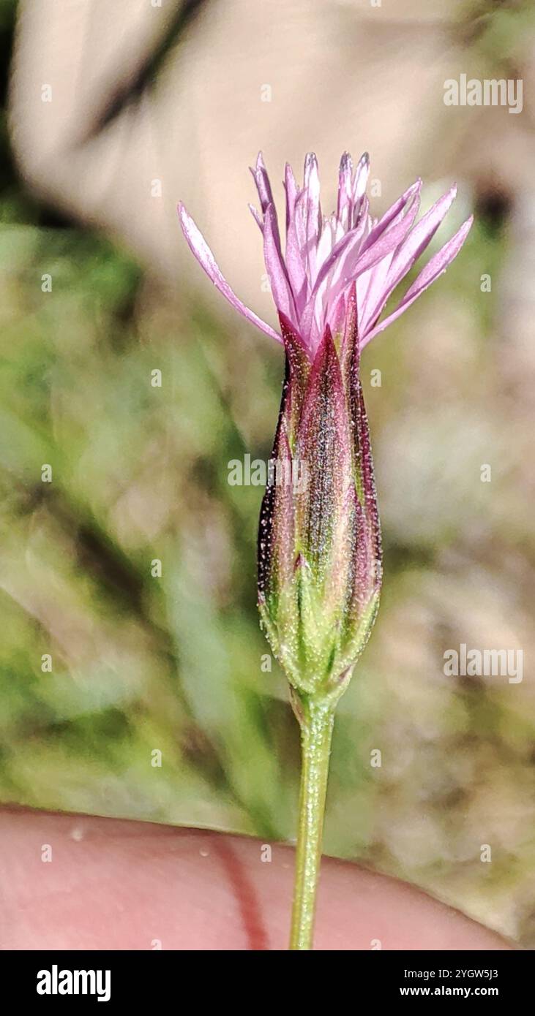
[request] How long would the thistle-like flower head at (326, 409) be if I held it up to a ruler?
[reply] 0.8 in
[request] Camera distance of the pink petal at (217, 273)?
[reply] 2.3 in
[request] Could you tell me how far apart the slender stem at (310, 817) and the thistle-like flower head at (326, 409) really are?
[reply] 0.6 in
